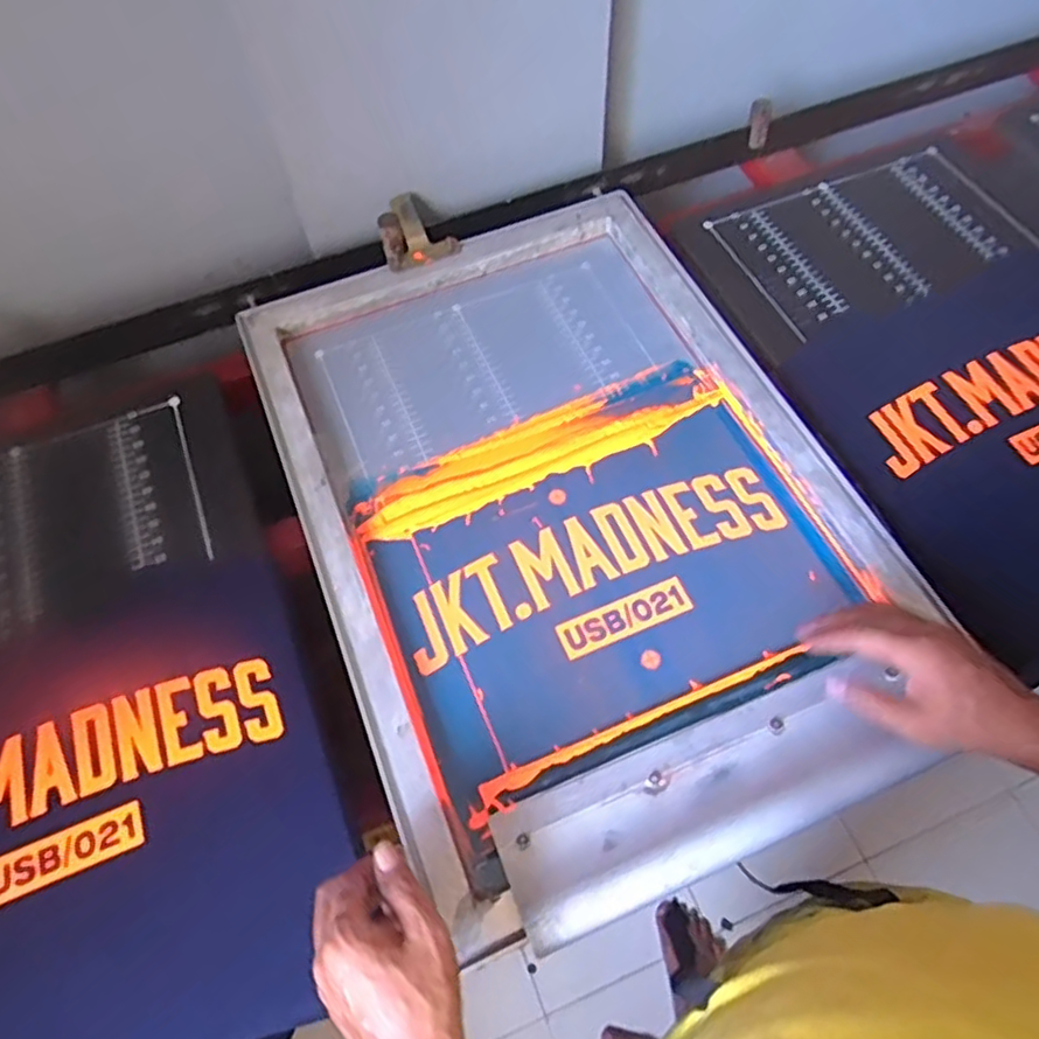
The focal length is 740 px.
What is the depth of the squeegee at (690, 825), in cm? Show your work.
Opposite edges: (506, 871), (891, 684)
Physical size ≈ 30.5 cm
Size in pixels = √((891 - 506)² + (871 - 684)²) = 428 px
Depth = focal length · physical size / size in pixels = 740 · 30.5 / 428 = 52.7 cm
